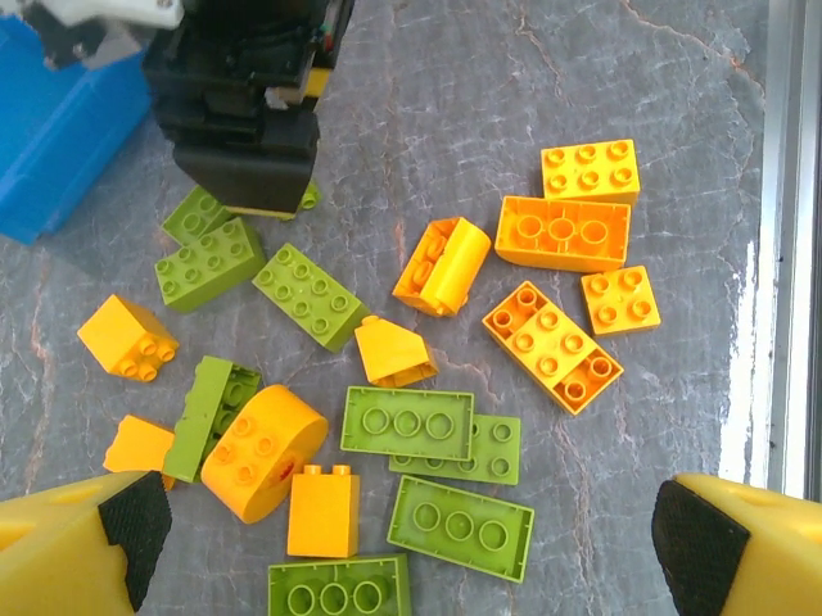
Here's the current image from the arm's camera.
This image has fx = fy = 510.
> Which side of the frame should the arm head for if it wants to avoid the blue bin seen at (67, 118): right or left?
right
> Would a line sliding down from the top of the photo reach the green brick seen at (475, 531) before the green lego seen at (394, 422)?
no
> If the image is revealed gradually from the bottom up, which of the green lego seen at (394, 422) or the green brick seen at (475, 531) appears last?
the green lego
